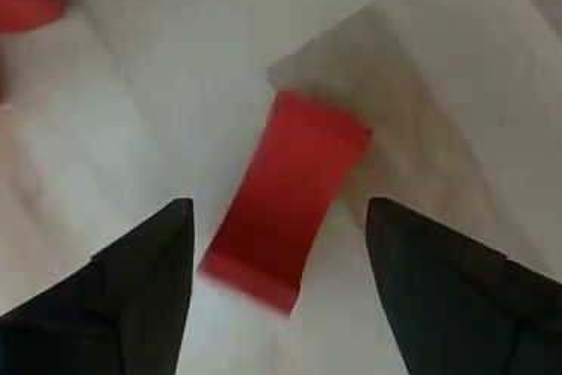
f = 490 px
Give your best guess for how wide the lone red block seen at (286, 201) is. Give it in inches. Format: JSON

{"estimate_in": 1.1}

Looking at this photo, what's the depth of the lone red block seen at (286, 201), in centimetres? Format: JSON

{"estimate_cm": 14.7}

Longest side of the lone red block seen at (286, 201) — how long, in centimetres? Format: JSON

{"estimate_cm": 6.2}

